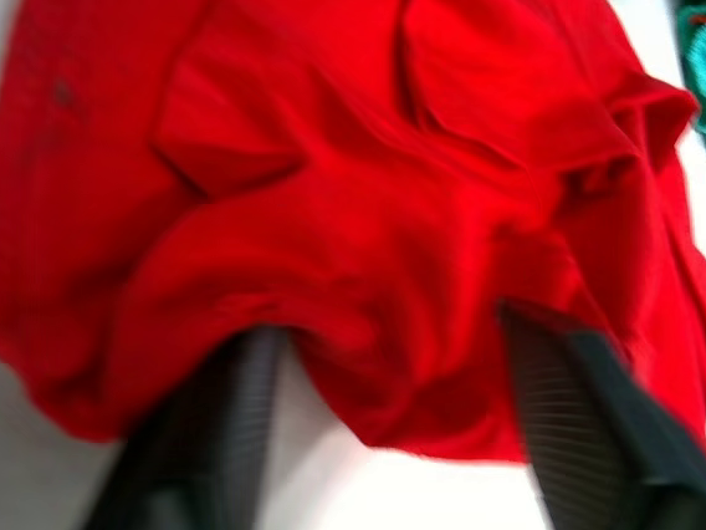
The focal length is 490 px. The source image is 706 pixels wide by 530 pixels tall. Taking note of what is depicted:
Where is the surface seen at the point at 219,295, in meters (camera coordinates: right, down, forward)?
(-0.021, 0.005, 0.076)

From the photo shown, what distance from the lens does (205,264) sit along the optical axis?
0.078m

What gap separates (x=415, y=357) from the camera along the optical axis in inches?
3.93

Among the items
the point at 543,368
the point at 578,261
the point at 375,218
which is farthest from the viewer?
the point at 578,261

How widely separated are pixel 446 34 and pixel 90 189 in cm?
10.1

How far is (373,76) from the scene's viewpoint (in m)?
0.118

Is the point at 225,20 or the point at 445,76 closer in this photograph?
the point at 225,20

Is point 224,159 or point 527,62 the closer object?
point 224,159

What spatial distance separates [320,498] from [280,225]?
0.058 metres

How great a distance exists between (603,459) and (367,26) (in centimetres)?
10.5

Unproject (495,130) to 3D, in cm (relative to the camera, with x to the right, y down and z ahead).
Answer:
(4.1, -3.9, 14.0)

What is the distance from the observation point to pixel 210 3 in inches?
3.61

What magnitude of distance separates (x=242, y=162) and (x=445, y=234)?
49 mm

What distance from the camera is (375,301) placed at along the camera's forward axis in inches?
3.89

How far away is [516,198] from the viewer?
140 mm

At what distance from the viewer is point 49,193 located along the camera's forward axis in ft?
0.244

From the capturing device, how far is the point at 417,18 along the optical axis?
12.7 cm

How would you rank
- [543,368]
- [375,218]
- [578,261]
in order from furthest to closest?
[578,261] → [375,218] → [543,368]

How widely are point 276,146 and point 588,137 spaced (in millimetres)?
112

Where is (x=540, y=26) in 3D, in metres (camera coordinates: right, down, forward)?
(0.061, -0.077, 0.154)

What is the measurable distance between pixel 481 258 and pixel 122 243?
8.3 centimetres

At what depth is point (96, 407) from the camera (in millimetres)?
70

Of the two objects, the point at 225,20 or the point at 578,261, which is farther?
the point at 578,261
